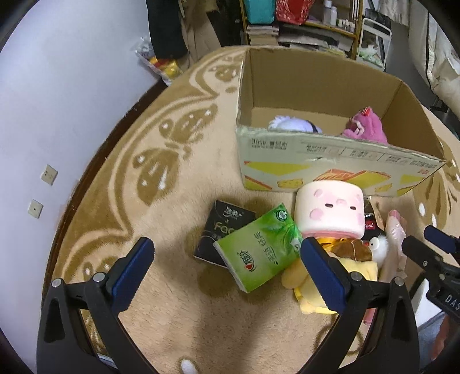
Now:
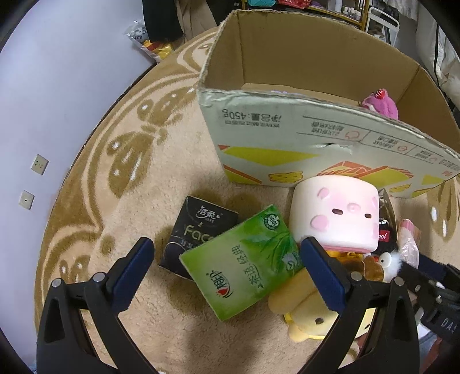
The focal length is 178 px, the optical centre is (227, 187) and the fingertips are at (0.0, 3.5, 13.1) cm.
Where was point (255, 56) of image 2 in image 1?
[264, 85]
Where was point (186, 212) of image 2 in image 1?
[215, 212]
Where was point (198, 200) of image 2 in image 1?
[224, 203]
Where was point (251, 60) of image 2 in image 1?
[261, 87]
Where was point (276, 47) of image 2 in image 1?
[281, 77]
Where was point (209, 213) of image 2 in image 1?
[233, 212]
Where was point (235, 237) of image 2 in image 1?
[256, 226]
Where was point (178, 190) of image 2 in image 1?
[204, 197]
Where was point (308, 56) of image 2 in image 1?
[307, 83]
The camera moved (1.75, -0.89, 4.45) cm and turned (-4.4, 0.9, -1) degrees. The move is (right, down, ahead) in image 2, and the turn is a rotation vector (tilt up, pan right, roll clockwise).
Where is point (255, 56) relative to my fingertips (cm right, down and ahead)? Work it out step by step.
In image 1: (264, 85)
Lens distortion: too large to triangulate
Depth ≈ 16.1 cm
Right of the camera ≈ 3.2 cm
Down from the camera ≈ -15.0 cm
From the fingertips = (right, down, depth) - fingertips = (3.2, -15.0, 16.1) - (0.0, 3.5, 13.1) = (3.2, -18.5, 3.0) cm
Between the fingers? no
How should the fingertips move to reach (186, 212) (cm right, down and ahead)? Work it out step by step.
In image 1: (215, 212)
Lens distortion: small
Without the rotation = (215, 212) rotated by (4.4, -0.9, 1) degrees = (212, 198)
Disparity in x = 212 - 186 = 26 px
Pixels from centre = 212 - 227 = -15 px
Depth = (focal length · move right - pixels from centre · move ahead) / disparity = (178 · 1.75 - (-15) · 4.45) / 26 = (311.5 - (-66.75)) / 26 = 378.25 / 26 = 14.5 cm
Right of the camera = (x - centre x) · depth / focal length = (186 - 227) · 14.5 / 178 = -3.3 cm
Down from the camera = (y - centre y) · depth / focal length = (212 - 187) · 14.5 / 178 = 2.0 cm
From the fingertips = (right, down, depth) - fingertips = (-3.3, 2.0, 14.5) - (0.0, 3.5, 13.1) = (-3.3, -1.5, 1.4) cm
Between the fingers? no
